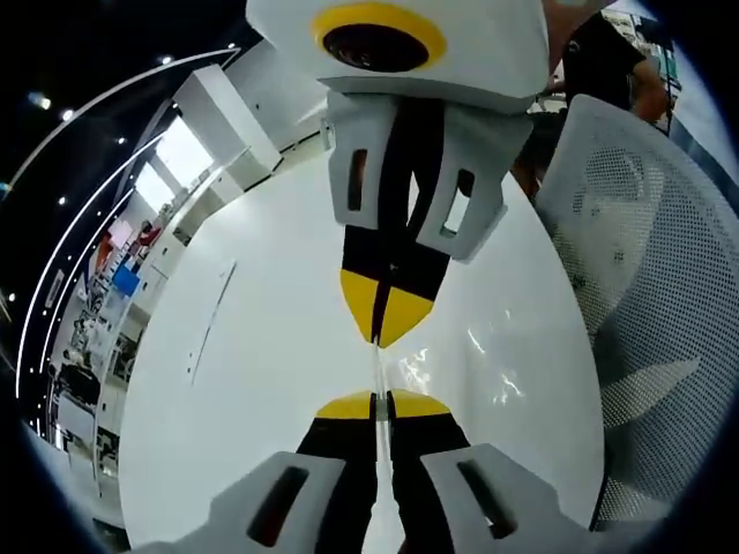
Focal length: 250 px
**Question:** Who is nearer to the camera, the spot at (x=536, y=281) or the spot at (x=277, y=326)? Tell me briefly.
**Answer:** the spot at (x=536, y=281)

**Question:** Who is nearer to the camera, the spot at (x=282, y=111) or the spot at (x=341, y=124)? Tell me briefly.
**Answer:** the spot at (x=341, y=124)

**Question:** Who is nearer to the camera, the spot at (x=315, y=264) or the spot at (x=478, y=219)? Tell me briefly.
**Answer:** the spot at (x=478, y=219)

**Question:** Tell me the distance from the camera to the spot at (x=491, y=418). (in centimetres) Tell me briefly.
**Answer:** Maybe 15.9 centimeters.

**Question:** how far is it the spot at (x=315, y=264) to the spot at (x=341, y=124)
(in centimetres) Answer in a sentence.
**Answer:** I get 29.1 centimeters.

